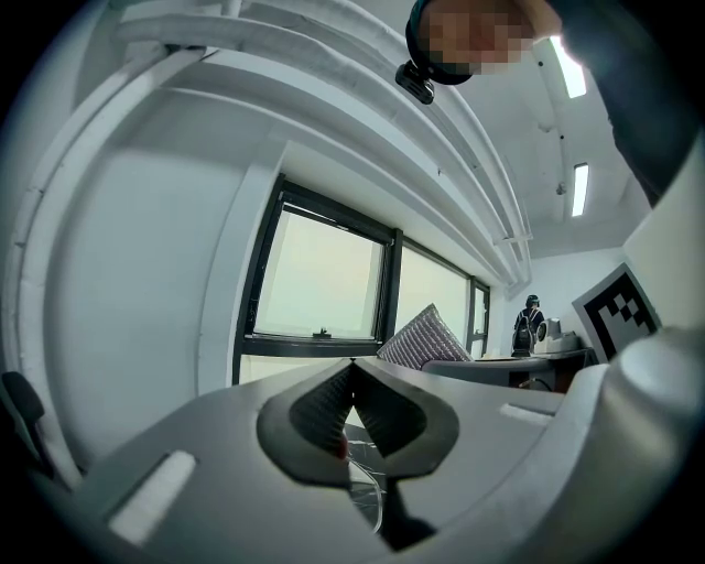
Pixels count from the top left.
How far from the camera would you say the spot at pixel (426, 201) is (m)? Reply in plain English.
The scene depth at the spot at pixel (426, 201) is 1.074 metres.
Estimate depth: the spot at pixel (338, 402). Use m. Reply in plain English.
Measured from the camera, the spot at pixel (338, 402) is 0.087 metres away.
For my depth test, please say which of the spot at pixel (503, 290) and the spot at pixel (388, 225) is the farther object. Reply in plain English.
Of the spot at pixel (503, 290) and the spot at pixel (388, 225), the one with the larger depth is the spot at pixel (503, 290).
